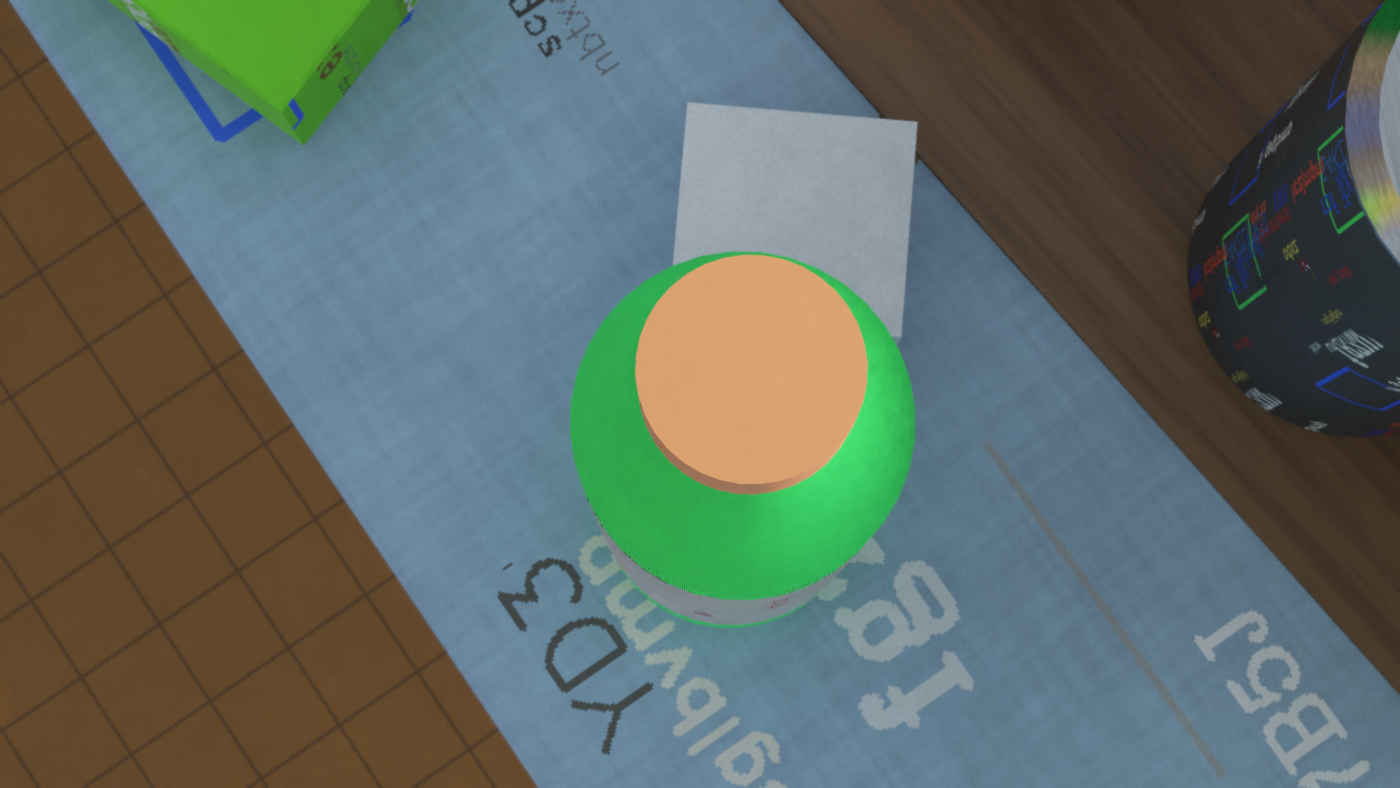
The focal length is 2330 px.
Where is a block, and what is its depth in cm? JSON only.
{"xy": [802, 195], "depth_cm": 45.0}
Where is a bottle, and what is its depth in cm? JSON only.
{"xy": [740, 434], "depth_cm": 29.9}
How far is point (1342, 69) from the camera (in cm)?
36.2
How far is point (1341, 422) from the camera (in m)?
0.446
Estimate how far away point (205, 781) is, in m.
1.246
